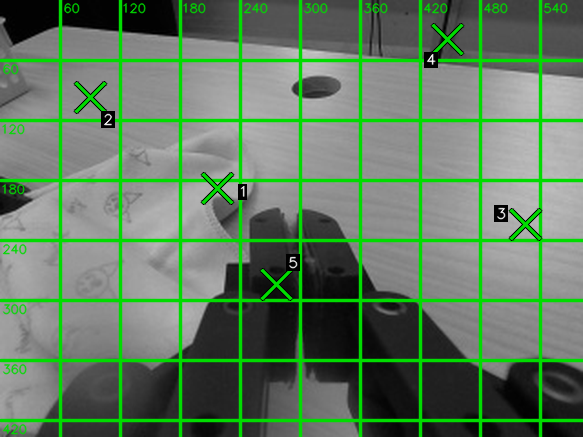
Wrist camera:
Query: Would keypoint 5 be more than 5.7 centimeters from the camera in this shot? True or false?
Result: True
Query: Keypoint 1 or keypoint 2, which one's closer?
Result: Keypoint 1
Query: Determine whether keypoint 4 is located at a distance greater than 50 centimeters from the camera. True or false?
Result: True
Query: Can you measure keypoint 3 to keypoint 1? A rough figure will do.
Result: ~20 centimeters
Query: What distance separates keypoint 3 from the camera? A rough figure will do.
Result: ~25 centimeters
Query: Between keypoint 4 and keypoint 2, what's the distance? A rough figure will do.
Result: ~124 centimeters
